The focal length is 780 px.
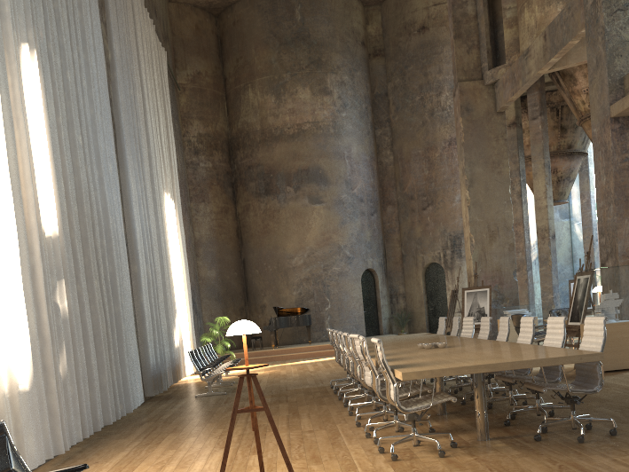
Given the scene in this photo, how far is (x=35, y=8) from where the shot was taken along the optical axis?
938 cm

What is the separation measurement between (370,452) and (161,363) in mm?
8912

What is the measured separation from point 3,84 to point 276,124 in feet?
60.9

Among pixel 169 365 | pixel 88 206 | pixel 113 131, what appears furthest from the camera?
pixel 169 365

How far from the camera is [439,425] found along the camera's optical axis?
7910 millimetres

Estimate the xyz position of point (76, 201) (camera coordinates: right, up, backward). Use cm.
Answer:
(-305, 42, -1024)

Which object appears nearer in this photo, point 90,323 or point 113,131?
point 90,323

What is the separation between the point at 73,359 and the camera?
8727 mm

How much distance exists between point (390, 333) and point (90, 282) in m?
18.1

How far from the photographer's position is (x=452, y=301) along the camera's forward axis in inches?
765

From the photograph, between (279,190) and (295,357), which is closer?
(295,357)

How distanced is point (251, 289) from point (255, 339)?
3.15 meters

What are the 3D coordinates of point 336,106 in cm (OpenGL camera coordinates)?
(72, 411, -2648)

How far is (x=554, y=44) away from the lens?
15.7 metres

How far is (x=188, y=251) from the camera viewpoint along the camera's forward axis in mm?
23742

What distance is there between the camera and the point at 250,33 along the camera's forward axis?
26.8 metres

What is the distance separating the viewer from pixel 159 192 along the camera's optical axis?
57.8 ft

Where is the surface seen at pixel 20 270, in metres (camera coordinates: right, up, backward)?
(-2.81, -0.33, -7.52)

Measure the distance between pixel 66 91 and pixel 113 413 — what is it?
4.21 metres

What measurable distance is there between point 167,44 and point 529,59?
1179 centimetres

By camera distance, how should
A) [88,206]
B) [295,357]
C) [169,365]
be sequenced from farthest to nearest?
[295,357] > [169,365] > [88,206]

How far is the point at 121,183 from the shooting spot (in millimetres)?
14236

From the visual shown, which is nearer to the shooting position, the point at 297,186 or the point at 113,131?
the point at 113,131
